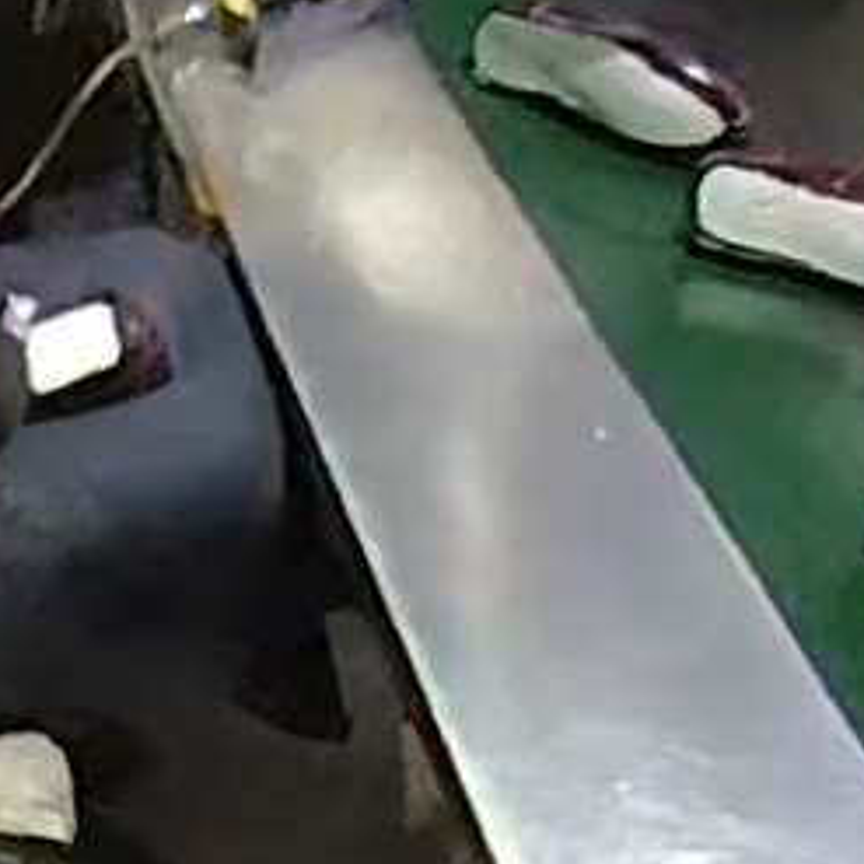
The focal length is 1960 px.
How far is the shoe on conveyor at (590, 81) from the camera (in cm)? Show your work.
Edges: (477, 25), (741, 132)
Physical size ≈ 23.4 cm
Size in the image = sqrt((741 - 477)^2 + (132 - 25)^2) = 285 px
Depth = focal length * physical size / size in the image = 1960 * 23.4 / 285 = 160.9 cm
